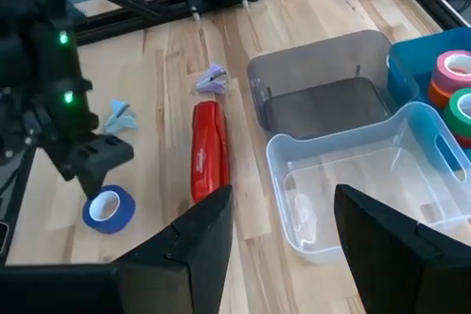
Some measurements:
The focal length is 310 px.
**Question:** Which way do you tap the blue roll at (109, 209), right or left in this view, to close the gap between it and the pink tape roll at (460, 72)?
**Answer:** Right.

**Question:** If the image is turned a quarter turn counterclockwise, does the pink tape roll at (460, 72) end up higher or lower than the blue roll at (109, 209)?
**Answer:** Higher.

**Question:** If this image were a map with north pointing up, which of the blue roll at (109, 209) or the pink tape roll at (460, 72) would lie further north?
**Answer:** The pink tape roll.

